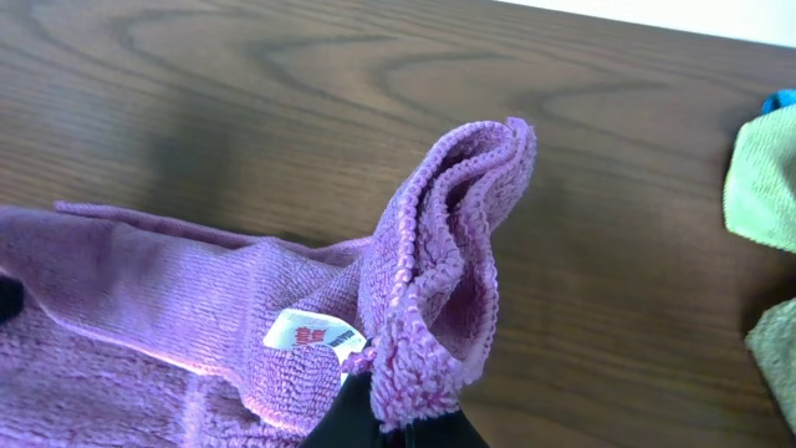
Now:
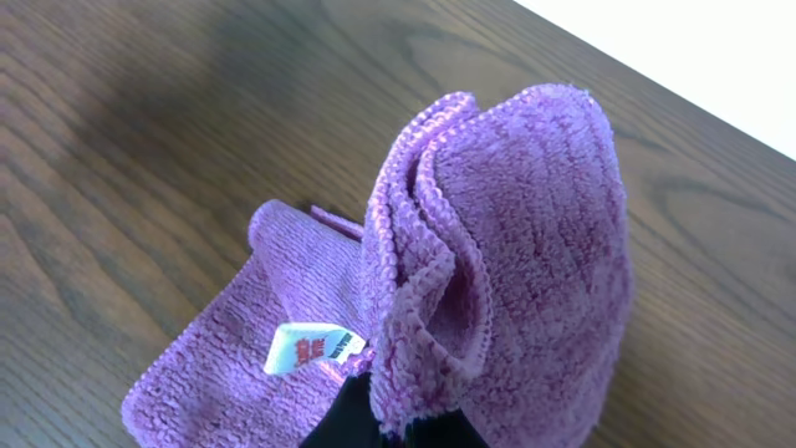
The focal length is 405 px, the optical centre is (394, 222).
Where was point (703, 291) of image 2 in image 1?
[424, 144]
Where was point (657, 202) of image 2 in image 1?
[377, 84]
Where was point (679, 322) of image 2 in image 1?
[399, 177]
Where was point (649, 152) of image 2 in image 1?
[370, 44]
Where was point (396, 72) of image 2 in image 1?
[116, 62]
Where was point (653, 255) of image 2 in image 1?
[373, 130]
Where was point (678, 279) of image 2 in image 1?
[399, 141]
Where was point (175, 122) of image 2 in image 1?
out of view
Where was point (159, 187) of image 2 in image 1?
out of view
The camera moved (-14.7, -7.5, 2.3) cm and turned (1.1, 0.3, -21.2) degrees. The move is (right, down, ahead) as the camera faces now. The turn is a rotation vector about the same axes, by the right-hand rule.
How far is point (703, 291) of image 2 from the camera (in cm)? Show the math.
In image 1: (424, 144)
Lens distortion: small
With the camera's turn undone = (424, 144) rotated by (-1.1, -0.3, 21.2) degrees = (446, 168)
Parallax in x = 446 - 703 = -257 px
Pixels from centre = 446 - 394 = 52 px
Depth = (focal length * move right - pixels from centre * move ahead) / parallax = (405 * (-14.7) - 52 * 2.3) / (-257) = (-5953.5 - 119.6) / (-257) = -6073.1 / (-257) = 23.6 cm
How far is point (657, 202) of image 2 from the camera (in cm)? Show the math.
In image 1: (377, 84)
Lens distortion: small
With the camera's turn undone = (377, 84) rotated by (-1.1, -0.3, 21.2) degrees = (424, 95)
Parallax in x = 424 - 657 = -233 px
Pixels from centre = 424 - 394 = 30 px
Depth = (focal length * move right - pixels from centre * move ahead) / parallax = (405 * (-14.7) - 30 * 2.3) / (-233) = (-5953.5 - 69) / (-233) = -6022.5 / (-233) = 25.8 cm
